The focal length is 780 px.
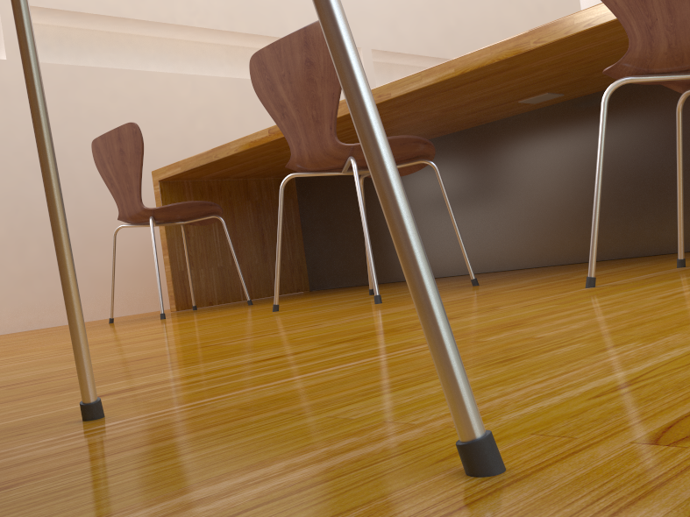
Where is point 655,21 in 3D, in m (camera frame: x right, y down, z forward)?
(0.52, -0.40, 1.29)

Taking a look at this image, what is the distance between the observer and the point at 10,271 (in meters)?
3.46

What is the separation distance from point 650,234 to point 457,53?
346 centimetres

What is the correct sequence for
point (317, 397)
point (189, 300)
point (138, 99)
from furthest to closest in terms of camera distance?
point (138, 99) → point (189, 300) → point (317, 397)

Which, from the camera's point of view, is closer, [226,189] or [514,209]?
[514,209]

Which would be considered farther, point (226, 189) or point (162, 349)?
point (226, 189)

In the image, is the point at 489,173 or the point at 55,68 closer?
the point at 489,173

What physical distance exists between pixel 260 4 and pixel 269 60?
2656 mm

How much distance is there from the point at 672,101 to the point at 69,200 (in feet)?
8.65

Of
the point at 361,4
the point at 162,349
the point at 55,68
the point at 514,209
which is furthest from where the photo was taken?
the point at 361,4

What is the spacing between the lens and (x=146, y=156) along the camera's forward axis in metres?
3.94

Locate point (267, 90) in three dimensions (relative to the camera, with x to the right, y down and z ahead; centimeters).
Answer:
(-20, -44, 207)

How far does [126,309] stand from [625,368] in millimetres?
3492

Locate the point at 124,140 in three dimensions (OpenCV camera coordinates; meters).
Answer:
(-0.77, -0.41, 2.76)

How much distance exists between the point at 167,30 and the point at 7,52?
911 mm

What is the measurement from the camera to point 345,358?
0.81 meters

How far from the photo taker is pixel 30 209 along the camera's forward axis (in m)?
3.54

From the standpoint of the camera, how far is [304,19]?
470 centimetres

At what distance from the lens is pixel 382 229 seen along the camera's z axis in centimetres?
337

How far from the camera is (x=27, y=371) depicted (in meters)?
1.21

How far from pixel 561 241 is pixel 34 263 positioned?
2.30m

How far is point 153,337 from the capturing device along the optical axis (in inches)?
65.5

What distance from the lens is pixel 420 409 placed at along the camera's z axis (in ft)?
1.60
